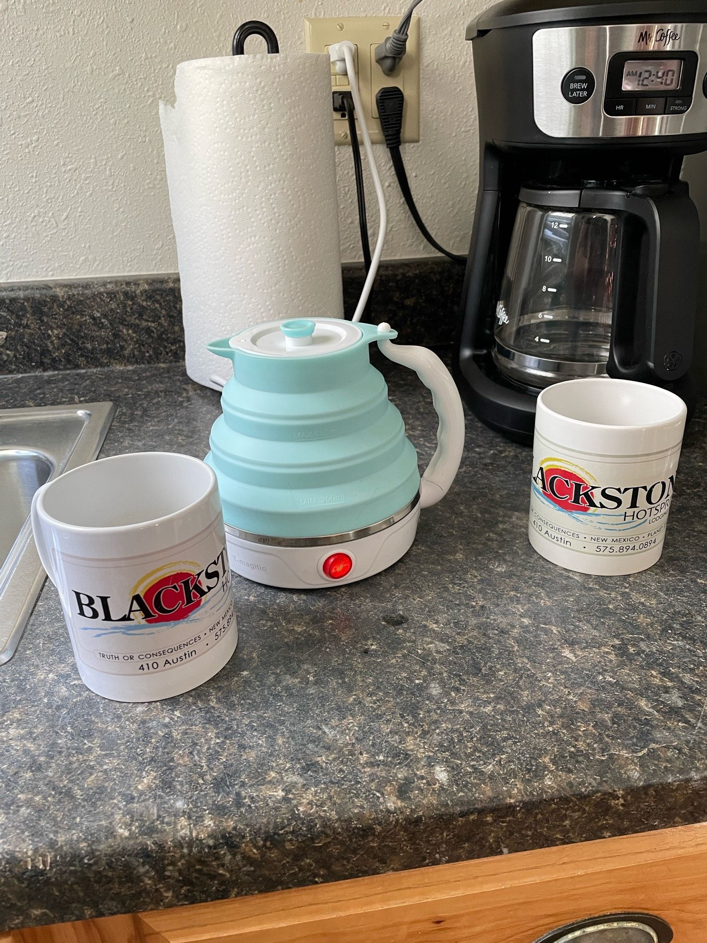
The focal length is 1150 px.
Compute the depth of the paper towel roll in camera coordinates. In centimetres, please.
80.2

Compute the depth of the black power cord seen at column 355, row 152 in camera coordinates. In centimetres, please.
90.5

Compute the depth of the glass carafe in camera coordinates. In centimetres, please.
80.3

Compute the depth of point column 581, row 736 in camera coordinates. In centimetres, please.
56.9

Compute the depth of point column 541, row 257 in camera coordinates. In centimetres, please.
79.5

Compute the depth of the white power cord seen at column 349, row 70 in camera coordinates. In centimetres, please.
85.3

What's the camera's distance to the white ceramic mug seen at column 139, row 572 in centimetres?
56.2

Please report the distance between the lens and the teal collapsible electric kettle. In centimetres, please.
63.8

